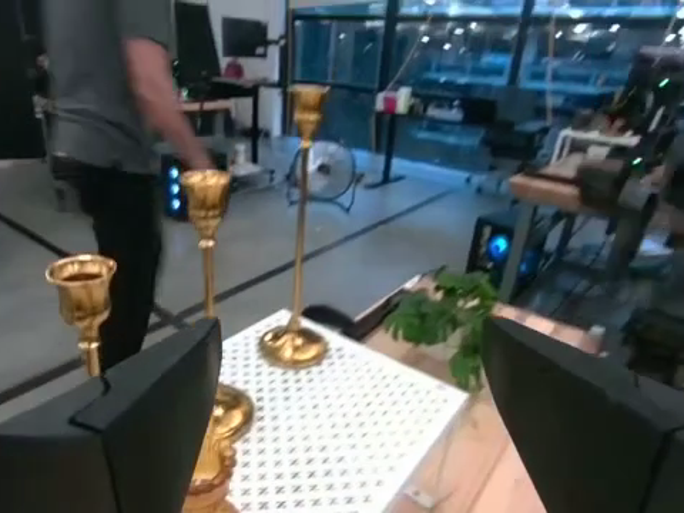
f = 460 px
Input: Work out how far the spot at pixel (463, 298) is from the camera's viewpoint.
Output: I'd estimate 0.7 m.
Input: which is nearer, the spot at pixel (7, 67) or the spot at pixel (16, 262)
Output: The spot at pixel (16, 262) is closer.
Input: Let me know the depth of the spot at pixel (244, 190).
Output: It's about 4.5 m away.
Input: Give me the range from the camera to the spot at pixel (428, 255).
Output: Its depth is about 3.4 m.
Input: How far apart are the spot at pixel (244, 190) and the spot at pixel (16, 262) in real space, point to point?
Output: 2.2 m or so.
Input: How far is the spot at pixel (19, 329) from me, looking through this camera?
Output: 2.1 m, roughly.
